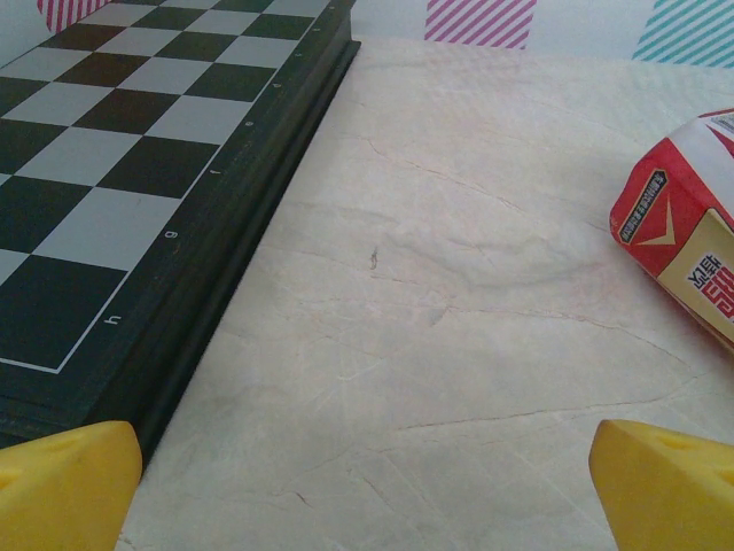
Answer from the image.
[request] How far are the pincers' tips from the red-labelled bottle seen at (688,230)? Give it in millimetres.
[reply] 154 millimetres away.
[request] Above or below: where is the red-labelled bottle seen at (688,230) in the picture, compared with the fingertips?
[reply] In the picture, the red-labelled bottle seen at (688,230) is above the fingertips.
